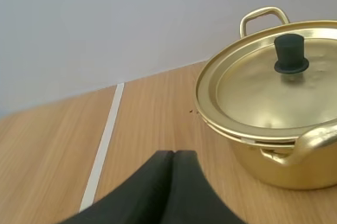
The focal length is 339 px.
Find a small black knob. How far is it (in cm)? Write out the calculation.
Location: (291, 54)
Opposite edges: (291, 33), (291, 73)
Size in the image = 73 - 33 = 40 px
Actual size ≈ 3.2 cm
Depth = focal length × actual size / size in the image = 339 × 3.2 / 40 = 27.1 cm
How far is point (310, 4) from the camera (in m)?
0.460
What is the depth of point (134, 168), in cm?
33.7
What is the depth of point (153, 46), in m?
0.476
